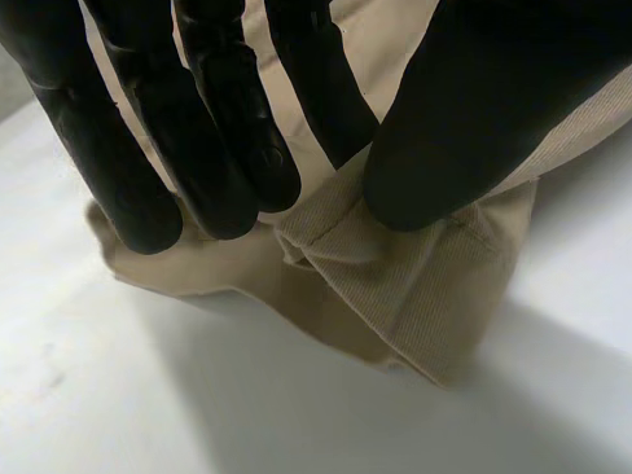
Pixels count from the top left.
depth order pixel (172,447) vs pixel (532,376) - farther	pixel (172,447)
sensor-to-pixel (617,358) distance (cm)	12
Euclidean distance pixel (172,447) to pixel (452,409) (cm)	8
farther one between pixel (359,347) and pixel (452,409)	pixel (359,347)
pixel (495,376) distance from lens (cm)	12
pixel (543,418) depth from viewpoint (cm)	11
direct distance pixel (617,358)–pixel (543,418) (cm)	2
